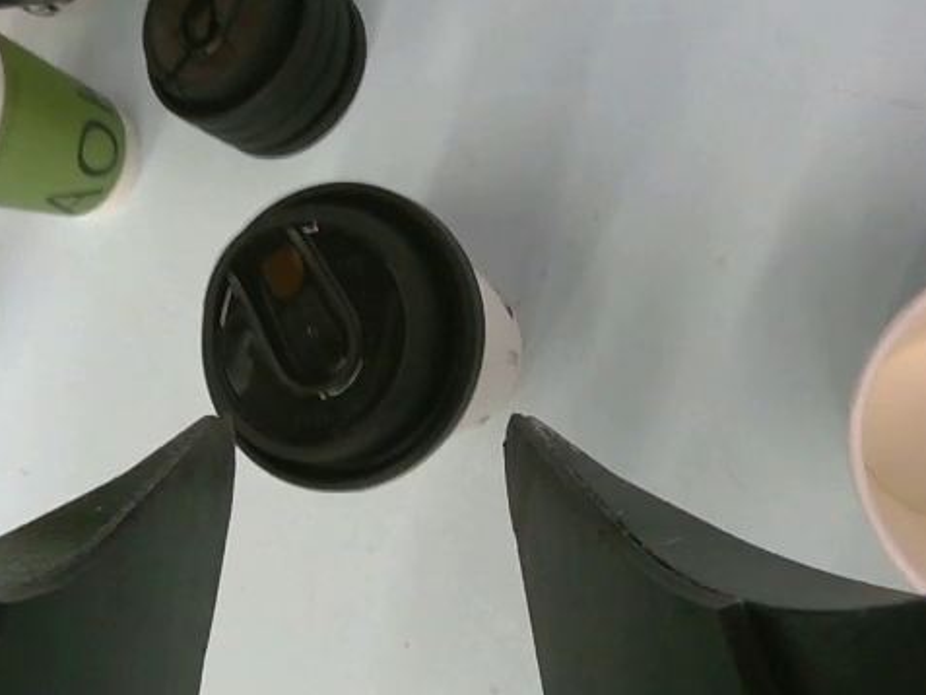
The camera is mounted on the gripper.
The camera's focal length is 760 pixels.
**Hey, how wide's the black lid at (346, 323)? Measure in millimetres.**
The black lid at (346, 323): about 82 millimetres.

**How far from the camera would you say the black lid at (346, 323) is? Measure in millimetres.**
Looks like 204 millimetres.

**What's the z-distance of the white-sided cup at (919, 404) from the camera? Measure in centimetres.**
Depth: 24.6 centimetres.

